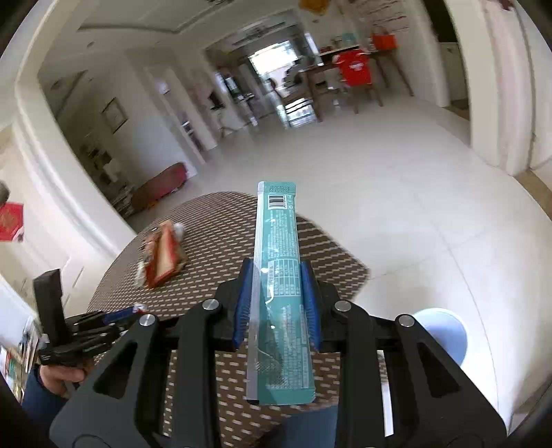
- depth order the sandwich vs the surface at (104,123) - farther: No sandwich in this image
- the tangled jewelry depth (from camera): Can't see any tangled jewelry
